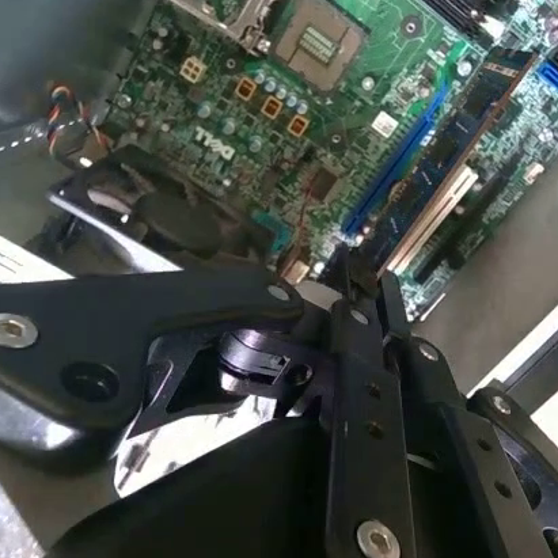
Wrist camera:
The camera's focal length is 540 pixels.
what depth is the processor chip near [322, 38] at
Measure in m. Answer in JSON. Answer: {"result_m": 0.307}
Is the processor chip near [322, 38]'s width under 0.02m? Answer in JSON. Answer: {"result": false}
